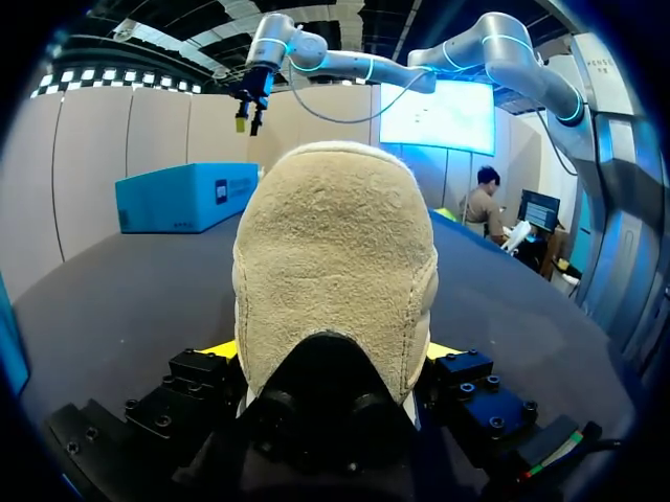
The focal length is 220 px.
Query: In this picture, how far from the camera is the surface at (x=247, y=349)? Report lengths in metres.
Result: 0.077 metres.
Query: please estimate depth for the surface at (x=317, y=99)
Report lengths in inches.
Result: 77.5 inches.
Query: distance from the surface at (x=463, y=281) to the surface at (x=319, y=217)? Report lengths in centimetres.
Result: 24.7 centimetres.
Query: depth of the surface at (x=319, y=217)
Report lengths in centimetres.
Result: 7.4 centimetres.
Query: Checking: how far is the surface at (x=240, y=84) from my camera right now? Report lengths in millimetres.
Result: 389 millimetres.
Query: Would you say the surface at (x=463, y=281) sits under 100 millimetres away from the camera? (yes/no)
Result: No.
